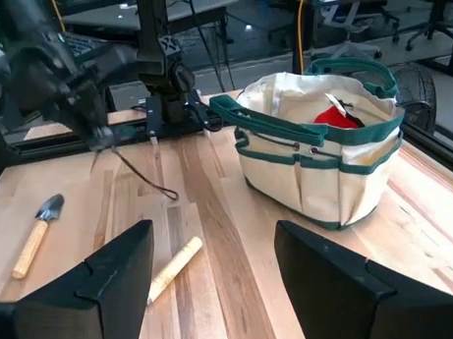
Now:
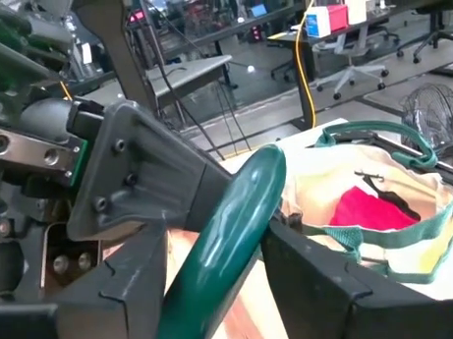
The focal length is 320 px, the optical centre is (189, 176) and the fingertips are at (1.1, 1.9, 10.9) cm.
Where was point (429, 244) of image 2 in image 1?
[375, 146]
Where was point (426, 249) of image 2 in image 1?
[372, 150]
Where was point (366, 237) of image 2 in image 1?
[330, 131]
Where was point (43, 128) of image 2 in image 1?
out of view
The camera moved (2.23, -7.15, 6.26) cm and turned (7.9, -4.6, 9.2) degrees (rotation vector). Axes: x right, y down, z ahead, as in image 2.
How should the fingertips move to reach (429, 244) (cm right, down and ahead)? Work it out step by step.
Same point in image 1: (375, 146)
Lens distortion: small
With the camera's turn undone = (375, 146) rotated by (-7.9, 4.6, -9.2) degrees = (405, 157)
Parallax in y = 157 - 244 = -87 px
Pixels from centre = 157 - 176 = -19 px
Depth = (focal length * move down - pixels from centre * move ahead) / parallax = (320 * (-7.15) - (-19) * 6.26) / (-87) = (-2288 - (-118.94)) / (-87) = -2169.06 / (-87) = 24.9 cm
Right of the camera: about 18.9 cm
Down from the camera: about 5.3 cm
Offset = (right, down, depth) - fingertips = (18.9, 5.3, 24.9) - (1.1, 1.9, 10.9) = (17.8, 3.4, 14.0) cm
Between the fingers? no
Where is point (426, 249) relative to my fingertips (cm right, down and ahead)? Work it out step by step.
Same point in image 1: (372, 150)
Lens distortion: small
With the camera's turn undone = (372, 150) rotated by (-7.9, 4.6, -9.2) degrees = (403, 162)
Parallax in y = 162 - 249 = -87 px
Pixels from centre = 162 - 176 = -14 px
Depth = (focal length * move down - pixels from centre * move ahead) / parallax = (320 * (-7.15) - (-14) * 6.26) / (-87) = (-2288 - (-87.64)) / (-87) = -2200.36 / (-87) = 25.3 cm
Right of the camera: about 19.0 cm
Down from the camera: about 5.8 cm
Offset = (right, down, depth) - fingertips = (19.0, 5.8, 25.3) - (1.1, 1.9, 10.9) = (17.9, 3.9, 14.4) cm
Between the fingers? no
